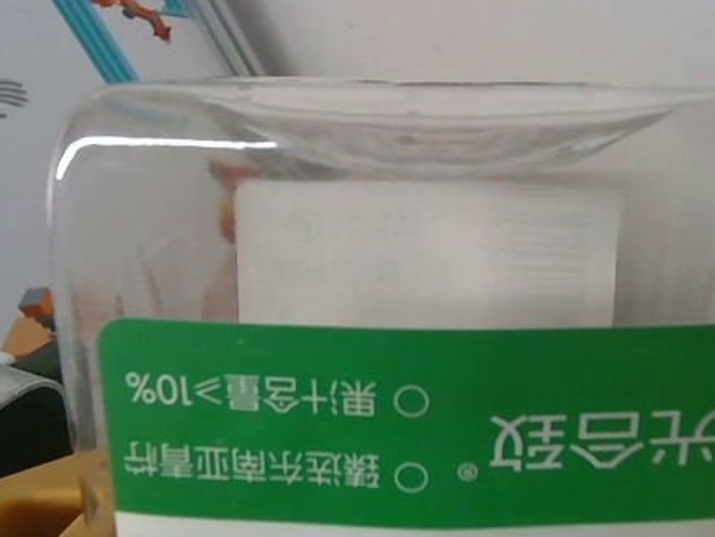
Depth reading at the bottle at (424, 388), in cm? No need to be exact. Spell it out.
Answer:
five centimetres
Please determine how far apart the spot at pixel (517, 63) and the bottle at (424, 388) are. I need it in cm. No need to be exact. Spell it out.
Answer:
sixty-four centimetres
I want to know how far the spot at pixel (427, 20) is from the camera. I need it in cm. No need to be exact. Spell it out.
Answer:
sixty-eight centimetres
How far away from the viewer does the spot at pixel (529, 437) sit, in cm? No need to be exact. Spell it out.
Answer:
five centimetres
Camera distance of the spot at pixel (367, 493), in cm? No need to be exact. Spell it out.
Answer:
five centimetres
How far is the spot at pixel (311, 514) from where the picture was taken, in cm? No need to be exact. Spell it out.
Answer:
six centimetres
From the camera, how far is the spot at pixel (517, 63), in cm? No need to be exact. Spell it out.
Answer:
sixty-three centimetres
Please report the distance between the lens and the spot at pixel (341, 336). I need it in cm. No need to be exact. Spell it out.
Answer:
five centimetres
